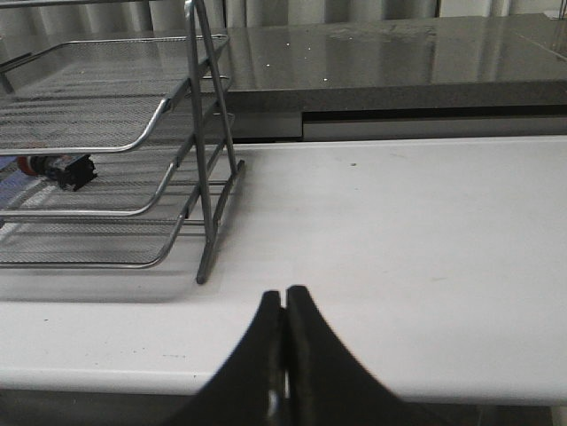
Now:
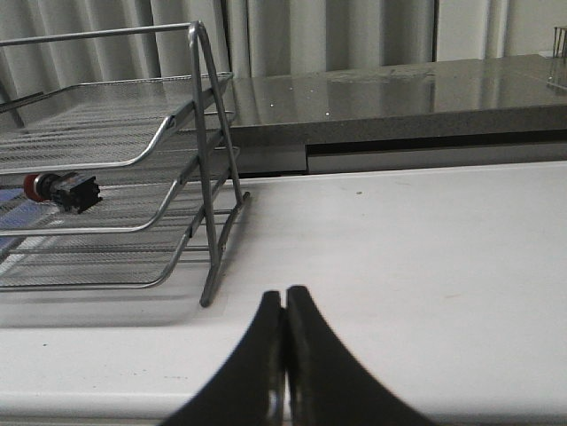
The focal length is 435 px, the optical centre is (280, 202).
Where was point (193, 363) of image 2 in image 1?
[190, 342]
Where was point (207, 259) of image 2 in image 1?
[202, 233]
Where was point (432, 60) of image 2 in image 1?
[435, 15]
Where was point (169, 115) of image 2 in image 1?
[165, 97]
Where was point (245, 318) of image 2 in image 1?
[240, 297]
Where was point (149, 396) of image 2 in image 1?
[149, 374]
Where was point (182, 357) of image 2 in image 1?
[180, 335]
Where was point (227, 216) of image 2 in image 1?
[222, 187]
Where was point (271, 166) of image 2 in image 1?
[266, 132]
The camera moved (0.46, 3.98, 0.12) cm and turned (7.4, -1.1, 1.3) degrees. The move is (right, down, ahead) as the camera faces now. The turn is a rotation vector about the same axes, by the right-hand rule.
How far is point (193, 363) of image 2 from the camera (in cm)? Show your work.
Match in image 1: (190, 342)
Lens distortion: small
With the camera's turn undone = (190, 342) rotated by (-7.4, 1.1, -1.3) degrees = (198, 408)
Shift in y = 408 − 363 = 45 px
Pixels from centre = 408 − 202 = 206 px
Depth = (focal length × move down − pixels from centre × move ahead) ÷ shift = (435 × 3.98 − 206 × 0.12) ÷ 45 = (1731.3 − 24.72) ÷ 45 = 1706.58 ÷ 45 = 37.9 cm
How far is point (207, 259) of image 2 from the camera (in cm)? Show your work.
Match in image 1: (202, 233)
Lens distortion: small
With the camera's turn undone = (202, 233) rotated by (-7.4, 1.1, -1.3) degrees = (211, 292)
Shift in y = 292 − 259 = 33 px
Pixels from centre = 292 − 202 = 90 px
Depth = (focal length × move down − pixels from centre × move ahead) ÷ shift = (435 × 3.98 − 90 × 0.12) ÷ 33 = (1731.3 − 10.8) ÷ 33 = 1720.5 ÷ 33 = 52.1 cm
